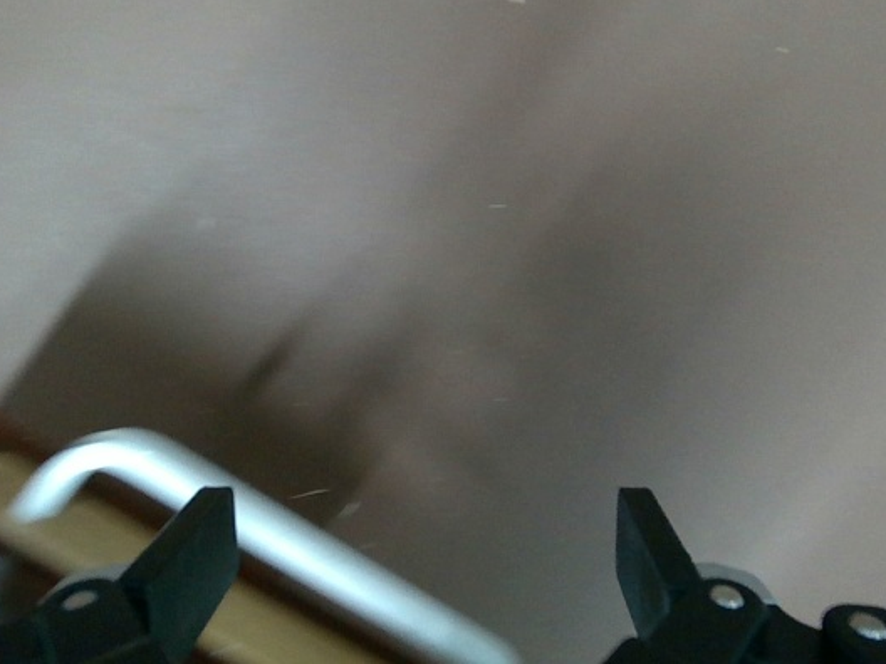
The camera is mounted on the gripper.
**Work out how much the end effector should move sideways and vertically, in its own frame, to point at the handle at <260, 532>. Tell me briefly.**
Move the gripper 7.2 cm left and 5.2 cm down.

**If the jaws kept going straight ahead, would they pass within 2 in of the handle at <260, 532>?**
no

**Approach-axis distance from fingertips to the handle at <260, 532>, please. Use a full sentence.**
Depth-wise, along the approach, the handle at <260, 532> lies in front of the fingers by 9.1 cm.

